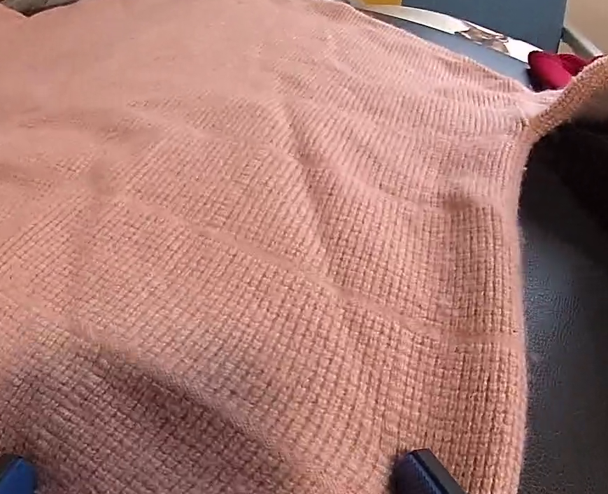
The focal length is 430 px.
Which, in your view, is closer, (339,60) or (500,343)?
(500,343)

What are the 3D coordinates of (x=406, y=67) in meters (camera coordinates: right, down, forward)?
(0.077, -0.129, 0.286)

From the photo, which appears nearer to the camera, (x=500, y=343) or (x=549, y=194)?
(x=500, y=343)

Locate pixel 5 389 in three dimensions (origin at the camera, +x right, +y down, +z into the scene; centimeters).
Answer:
(-8.7, 4.0, 10.0)

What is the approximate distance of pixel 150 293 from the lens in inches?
5.04

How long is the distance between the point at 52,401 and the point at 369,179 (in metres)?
0.147

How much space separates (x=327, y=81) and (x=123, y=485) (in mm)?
235

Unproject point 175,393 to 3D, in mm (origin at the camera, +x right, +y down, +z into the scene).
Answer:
(-33, 39, 106)

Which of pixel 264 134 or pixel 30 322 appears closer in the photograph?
pixel 30 322

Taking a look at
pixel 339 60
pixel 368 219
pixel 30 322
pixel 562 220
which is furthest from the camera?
pixel 339 60

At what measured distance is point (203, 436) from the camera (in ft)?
0.325

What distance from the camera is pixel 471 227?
16.2 centimetres

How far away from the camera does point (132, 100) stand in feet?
0.728

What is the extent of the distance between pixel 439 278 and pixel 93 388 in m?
0.119

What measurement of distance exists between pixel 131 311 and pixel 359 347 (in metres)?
0.070

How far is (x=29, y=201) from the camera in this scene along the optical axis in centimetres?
15.8

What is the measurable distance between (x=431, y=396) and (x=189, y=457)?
71 millimetres

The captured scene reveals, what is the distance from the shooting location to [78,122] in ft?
0.674

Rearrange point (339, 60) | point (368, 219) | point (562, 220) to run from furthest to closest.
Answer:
point (339, 60) → point (562, 220) → point (368, 219)

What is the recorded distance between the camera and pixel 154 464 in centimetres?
9.4

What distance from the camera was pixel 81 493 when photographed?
8.6 centimetres

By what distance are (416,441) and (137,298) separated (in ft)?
0.310

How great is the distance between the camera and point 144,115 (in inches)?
8.23
